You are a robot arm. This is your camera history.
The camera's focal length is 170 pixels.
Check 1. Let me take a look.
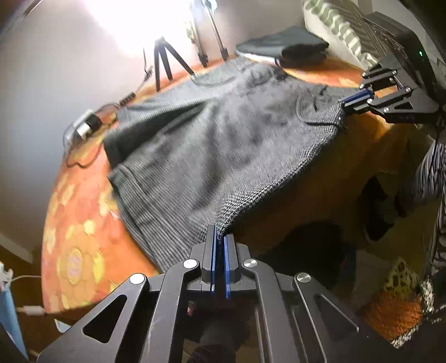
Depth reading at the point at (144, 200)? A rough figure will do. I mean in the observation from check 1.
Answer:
179 mm
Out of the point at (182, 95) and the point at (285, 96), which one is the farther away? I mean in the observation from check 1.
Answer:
The point at (182, 95)
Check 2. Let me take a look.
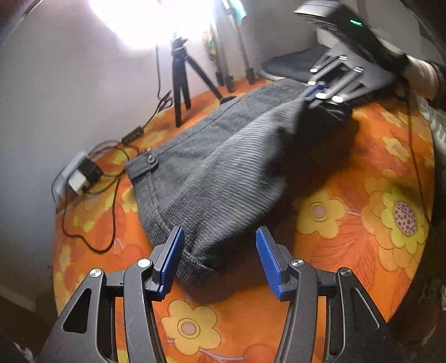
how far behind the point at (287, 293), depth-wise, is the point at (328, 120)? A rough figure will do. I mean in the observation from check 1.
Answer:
90 mm
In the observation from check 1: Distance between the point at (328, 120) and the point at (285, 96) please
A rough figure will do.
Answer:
104 mm
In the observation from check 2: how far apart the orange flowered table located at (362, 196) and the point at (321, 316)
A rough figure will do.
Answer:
152 mm
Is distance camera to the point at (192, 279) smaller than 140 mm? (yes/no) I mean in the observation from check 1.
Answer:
Yes
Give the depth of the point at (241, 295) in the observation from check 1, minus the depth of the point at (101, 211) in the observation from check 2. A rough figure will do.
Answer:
-202 mm
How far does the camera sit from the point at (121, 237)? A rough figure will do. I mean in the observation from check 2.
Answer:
219 mm
